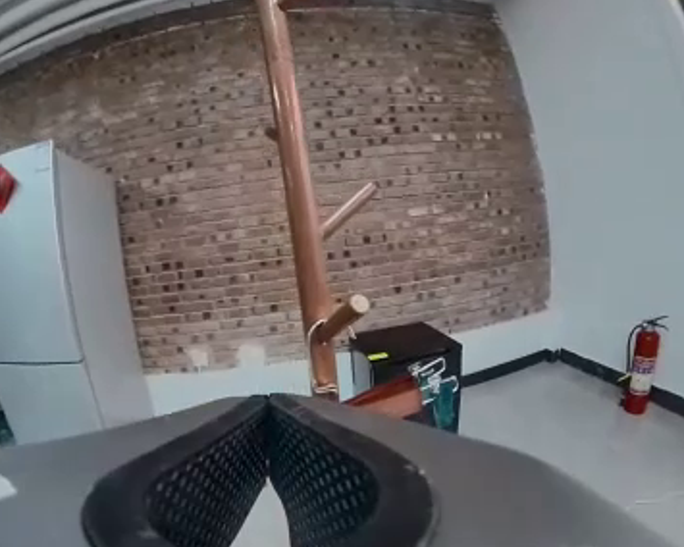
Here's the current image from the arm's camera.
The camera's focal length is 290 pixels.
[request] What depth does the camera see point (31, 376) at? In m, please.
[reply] 0.70 m
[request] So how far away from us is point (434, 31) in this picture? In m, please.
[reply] 1.51 m
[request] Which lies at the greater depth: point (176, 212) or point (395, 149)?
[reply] point (395, 149)
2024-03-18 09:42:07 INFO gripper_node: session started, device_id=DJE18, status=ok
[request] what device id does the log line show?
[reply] DJE18
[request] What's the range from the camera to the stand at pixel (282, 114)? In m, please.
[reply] 0.28 m
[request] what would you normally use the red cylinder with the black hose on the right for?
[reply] it's used for putting out fires.
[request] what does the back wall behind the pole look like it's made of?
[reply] brick
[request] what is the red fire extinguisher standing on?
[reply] the floor
